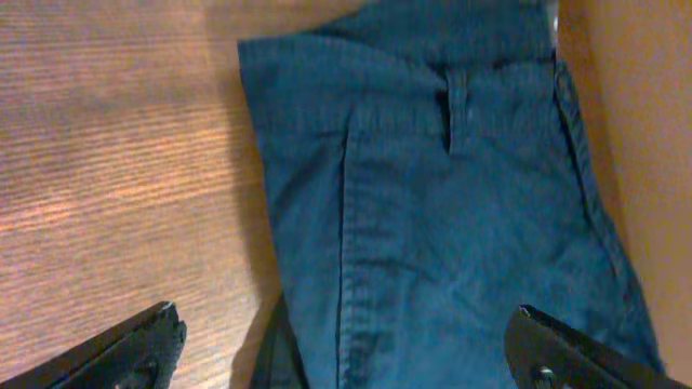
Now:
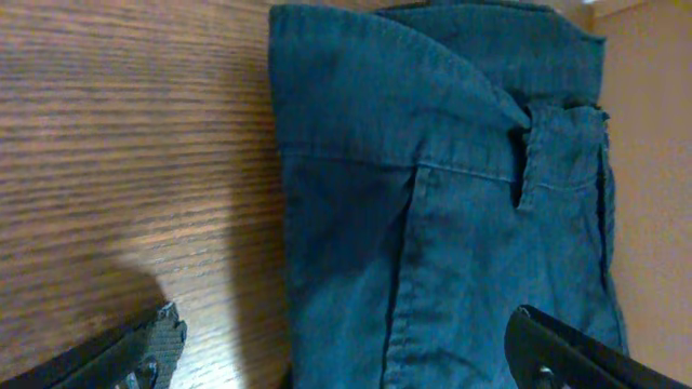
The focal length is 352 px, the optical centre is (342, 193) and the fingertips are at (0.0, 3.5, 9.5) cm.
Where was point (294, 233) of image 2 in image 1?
[268, 184]
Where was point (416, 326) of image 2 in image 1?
[363, 240]
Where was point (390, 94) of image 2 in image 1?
[320, 84]
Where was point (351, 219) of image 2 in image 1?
[306, 169]
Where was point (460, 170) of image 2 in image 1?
[387, 128]
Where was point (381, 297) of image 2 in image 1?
[333, 220]
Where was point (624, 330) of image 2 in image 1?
[622, 261]
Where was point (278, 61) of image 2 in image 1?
[245, 76]
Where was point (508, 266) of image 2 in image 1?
[448, 198]
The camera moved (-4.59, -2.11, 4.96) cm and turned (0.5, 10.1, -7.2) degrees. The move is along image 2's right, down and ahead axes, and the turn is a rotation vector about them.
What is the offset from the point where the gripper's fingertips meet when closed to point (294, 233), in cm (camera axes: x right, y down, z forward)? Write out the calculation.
In image 1: (268, 184)
Lens distortion: small
Corrected for the turn = (268, 184) rotated by (-0.5, -10.1, 7.2) degrees = (202, 173)
Disparity in x = 202 - 294 = -92 px
Pixels from centre = 202 - 342 = -140 px
Depth = (focal length * move right - pixels from centre * move ahead) / disparity = (352 * (-4.59) - (-140) * 4.96) / (-92) = (-1615.68 - (-694.4)) / (-92) = -921.28 / (-92) = 10.0 cm
Right of the camera = (x - centre x) * depth / focal length = (294 - 342) * 10.0 / 352 = -1.4 cm
Down from the camera = (y - centre y) * depth / focal length = (233 - 193) * 10.0 / 352 = 1.1 cm
Offset = (right, down, depth) - fingertips = (-1.4, 1.1, 10.0) - (0.0, 3.5, 9.5) = (-1.4, -2.4, 0.5) cm
Between the fingers? no
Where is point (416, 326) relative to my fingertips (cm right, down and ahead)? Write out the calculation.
In image 1: (363, 240)
Lens distortion: small
Corrected for the turn = (363, 240) rotated by (-0.5, -10.1, 7.2) degrees = (295, 242)
Disparity in x = 295 - 416 = -121 px
Pixels from centre = 295 - 342 = -47 px
Depth = (focal length * move right - pixels from centre * move ahead) / disparity = (352 * (-4.59) - (-47) * 4.96) / (-121) = (-1615.68 - (-233.12)) / (-121) = -1382.56 / (-121) = 11.4 cm
Right of the camera = (x - centre x) * depth / focal length = (416 - 342) * 11.4 / 352 = 2.4 cm
Down from the camera = (y - centre y) * depth / focal length = (326 - 193) * 11.4 / 352 = 4.3 cm
Offset = (right, down, depth) - fingertips = (2.4, 4.3, 11.4) - (0.0, 3.5, 9.5) = (2.4, 0.8, 1.9) cm
Between the fingers? maybe
